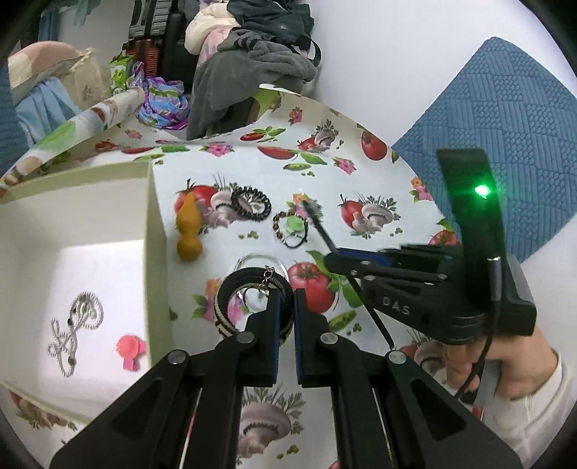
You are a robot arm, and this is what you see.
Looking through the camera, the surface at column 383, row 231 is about 34.5 cm away.
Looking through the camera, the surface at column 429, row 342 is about 24.2 cm away.
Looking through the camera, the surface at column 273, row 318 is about 9.1 cm away.
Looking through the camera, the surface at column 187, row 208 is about 22.4 cm away.
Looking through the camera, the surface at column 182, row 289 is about 20.0 cm away.
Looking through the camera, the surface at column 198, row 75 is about 63.9 cm away.
